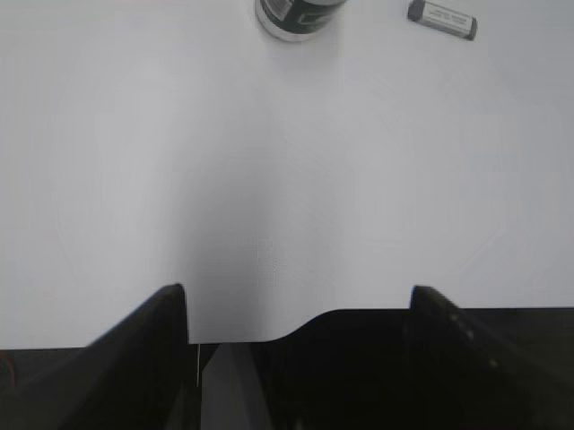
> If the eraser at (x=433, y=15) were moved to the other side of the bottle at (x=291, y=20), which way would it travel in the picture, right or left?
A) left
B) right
A
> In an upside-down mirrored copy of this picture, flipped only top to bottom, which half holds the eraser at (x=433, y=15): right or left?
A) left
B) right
B
